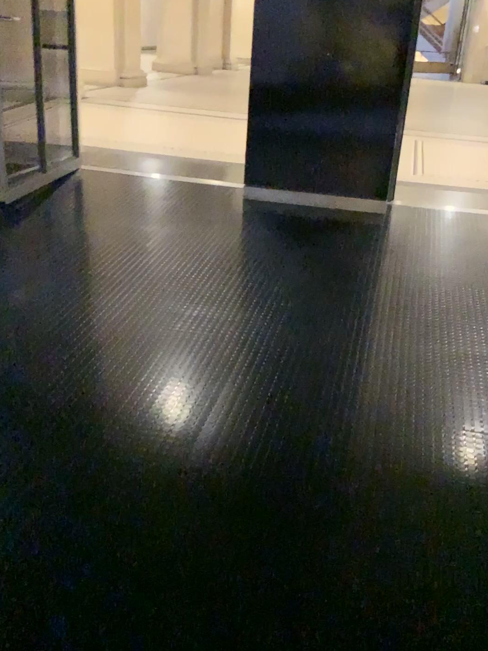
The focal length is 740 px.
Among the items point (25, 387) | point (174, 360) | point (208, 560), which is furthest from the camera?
point (174, 360)

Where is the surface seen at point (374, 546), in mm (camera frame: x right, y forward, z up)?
(377, 2093, -638)

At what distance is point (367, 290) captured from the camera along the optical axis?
382 centimetres

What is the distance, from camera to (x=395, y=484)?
93.1 inches

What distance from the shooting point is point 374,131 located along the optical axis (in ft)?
15.9

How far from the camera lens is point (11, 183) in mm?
4734

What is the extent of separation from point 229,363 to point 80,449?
80 centimetres

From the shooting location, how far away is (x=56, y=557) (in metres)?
2.00

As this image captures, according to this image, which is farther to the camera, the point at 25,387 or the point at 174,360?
the point at 174,360

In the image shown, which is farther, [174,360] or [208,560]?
[174,360]

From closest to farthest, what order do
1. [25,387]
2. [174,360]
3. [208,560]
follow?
[208,560]
[25,387]
[174,360]

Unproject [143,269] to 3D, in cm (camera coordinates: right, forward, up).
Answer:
(-53, 393, 29)

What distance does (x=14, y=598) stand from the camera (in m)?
1.86

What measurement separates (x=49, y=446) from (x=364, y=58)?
11.3 feet

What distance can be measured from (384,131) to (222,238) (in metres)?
1.37

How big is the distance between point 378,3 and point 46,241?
2533 millimetres

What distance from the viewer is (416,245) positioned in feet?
14.8

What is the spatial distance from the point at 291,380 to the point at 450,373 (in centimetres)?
68

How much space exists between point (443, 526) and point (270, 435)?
697 mm

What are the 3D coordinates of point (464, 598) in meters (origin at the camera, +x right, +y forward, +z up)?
(0.58, 1.90, -0.72)

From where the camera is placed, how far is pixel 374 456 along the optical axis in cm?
250

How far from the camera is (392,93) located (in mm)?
4805
